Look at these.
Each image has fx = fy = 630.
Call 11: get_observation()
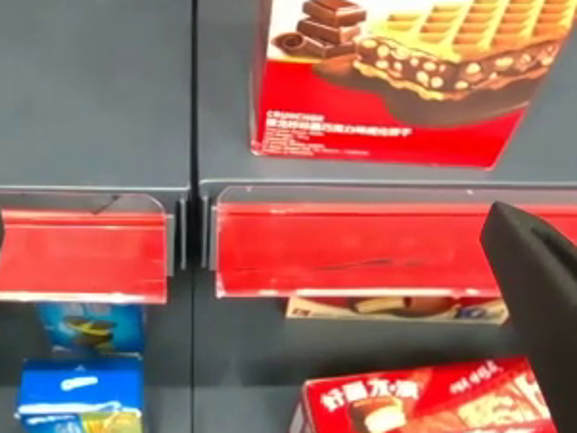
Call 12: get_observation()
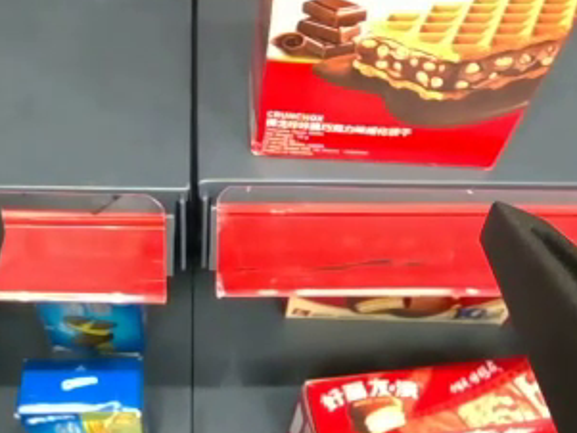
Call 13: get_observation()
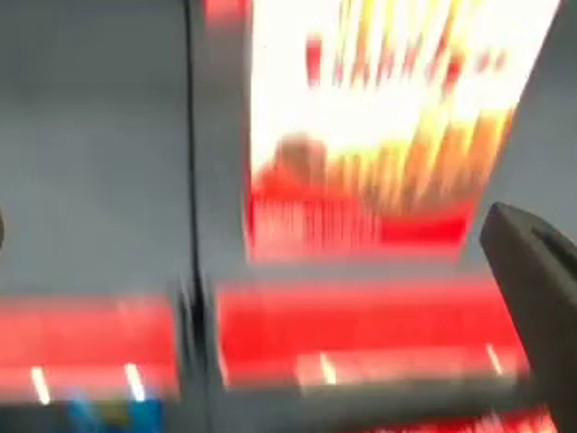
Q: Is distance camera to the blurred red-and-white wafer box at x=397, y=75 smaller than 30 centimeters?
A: Yes.
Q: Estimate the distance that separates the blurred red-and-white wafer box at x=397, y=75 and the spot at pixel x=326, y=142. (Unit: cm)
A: 3.6 centimeters.
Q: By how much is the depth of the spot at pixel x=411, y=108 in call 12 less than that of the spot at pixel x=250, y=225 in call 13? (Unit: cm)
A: 3.8 centimeters.
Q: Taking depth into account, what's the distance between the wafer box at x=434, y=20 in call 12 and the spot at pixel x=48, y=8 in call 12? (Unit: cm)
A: 19.9 centimeters.
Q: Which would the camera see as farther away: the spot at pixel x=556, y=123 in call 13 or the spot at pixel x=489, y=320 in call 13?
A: The spot at pixel x=556, y=123 in call 13.
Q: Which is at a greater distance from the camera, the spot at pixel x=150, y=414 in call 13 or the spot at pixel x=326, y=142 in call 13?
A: The spot at pixel x=150, y=414 in call 13.
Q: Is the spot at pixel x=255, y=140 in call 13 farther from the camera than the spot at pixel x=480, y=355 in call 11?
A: No.
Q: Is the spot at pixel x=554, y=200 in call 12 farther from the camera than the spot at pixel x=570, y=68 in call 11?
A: No.
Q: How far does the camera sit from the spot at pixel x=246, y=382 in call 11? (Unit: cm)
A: 59.6 centimeters.
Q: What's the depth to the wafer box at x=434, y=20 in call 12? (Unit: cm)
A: 20.5 centimeters.
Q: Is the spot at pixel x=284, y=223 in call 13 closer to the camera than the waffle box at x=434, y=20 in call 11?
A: No.
